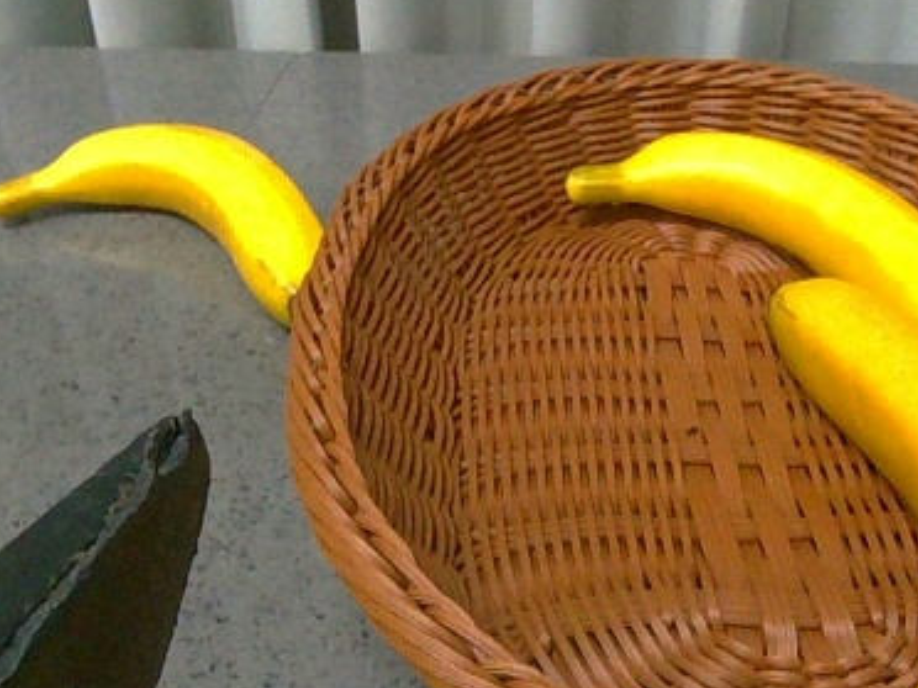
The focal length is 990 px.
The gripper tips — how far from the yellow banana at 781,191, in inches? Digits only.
11.9
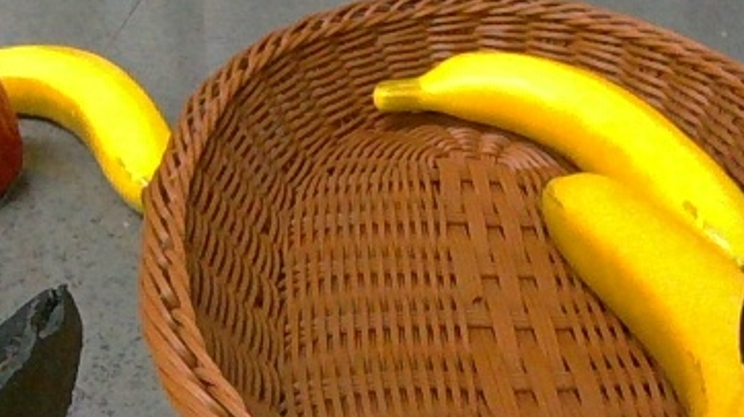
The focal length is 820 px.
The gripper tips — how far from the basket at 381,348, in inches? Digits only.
7.9
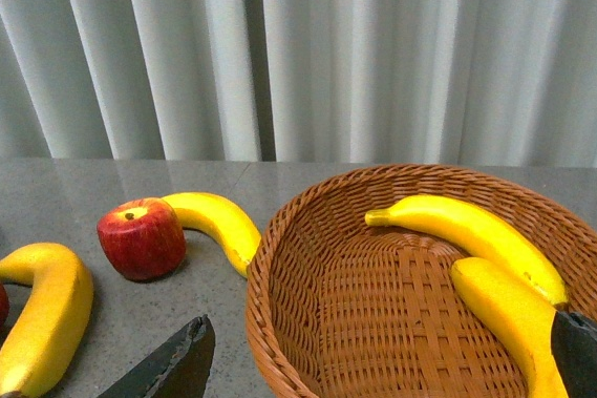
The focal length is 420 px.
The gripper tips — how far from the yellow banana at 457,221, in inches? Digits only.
11.9
